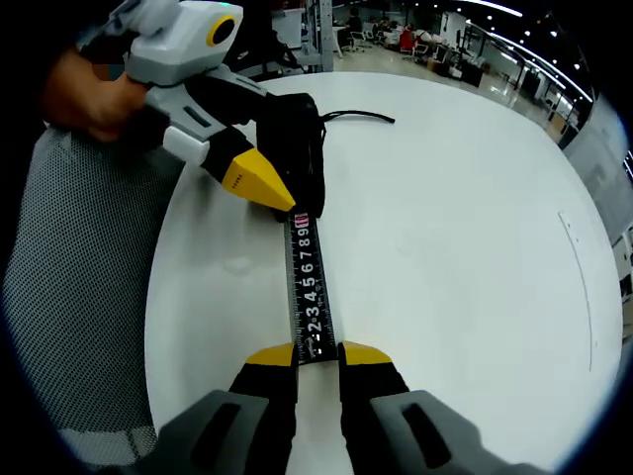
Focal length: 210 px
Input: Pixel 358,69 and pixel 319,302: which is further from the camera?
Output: Farther: pixel 358,69
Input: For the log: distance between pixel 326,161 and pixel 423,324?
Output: They're about 180 mm apart.
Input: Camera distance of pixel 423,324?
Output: Looks like 132 mm.
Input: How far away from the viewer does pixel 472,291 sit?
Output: About 140 mm from the camera.
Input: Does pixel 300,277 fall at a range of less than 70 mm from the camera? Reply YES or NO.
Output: NO
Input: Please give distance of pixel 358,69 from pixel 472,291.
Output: Somewhere around 3412 mm.
